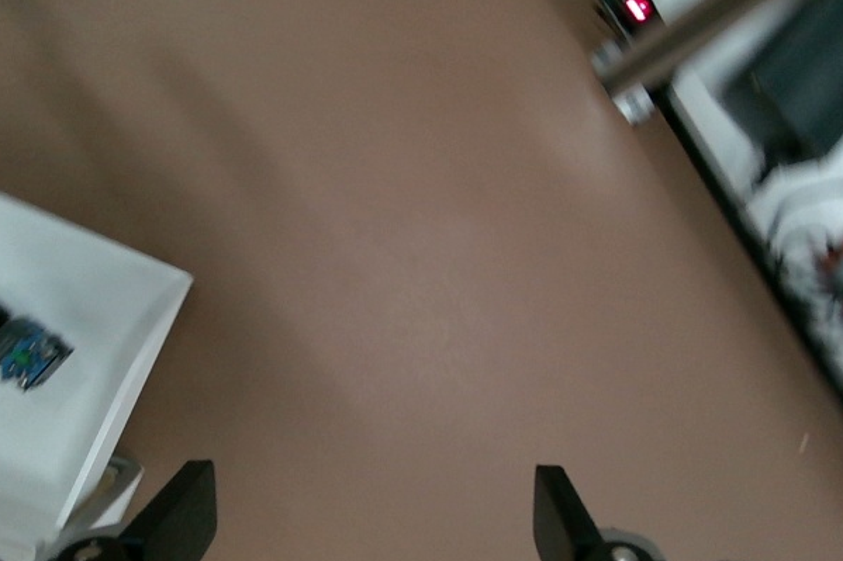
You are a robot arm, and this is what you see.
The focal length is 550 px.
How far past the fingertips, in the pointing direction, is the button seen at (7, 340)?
241 mm forward.

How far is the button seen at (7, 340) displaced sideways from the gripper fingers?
Maybe 291 mm left.

